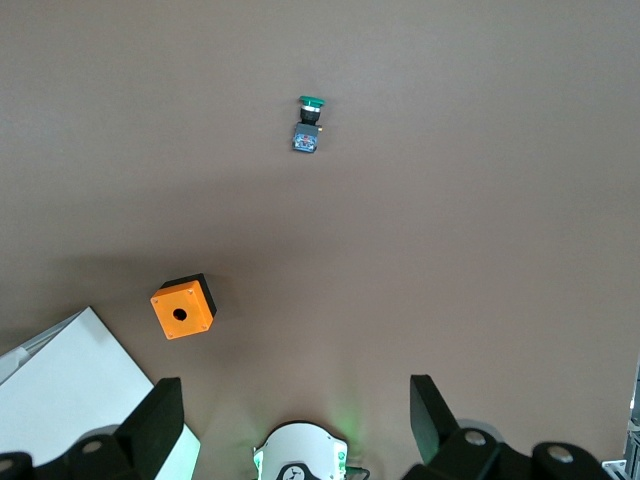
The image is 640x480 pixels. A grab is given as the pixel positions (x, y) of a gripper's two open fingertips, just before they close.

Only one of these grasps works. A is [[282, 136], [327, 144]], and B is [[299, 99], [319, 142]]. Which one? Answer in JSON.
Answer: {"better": "A", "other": "finger_hits_object"}

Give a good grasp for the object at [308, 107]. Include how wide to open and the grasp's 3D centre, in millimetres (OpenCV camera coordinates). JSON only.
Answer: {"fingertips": [[290, 121], [326, 128]], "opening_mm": 55, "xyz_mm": [-21, -178, 590]}

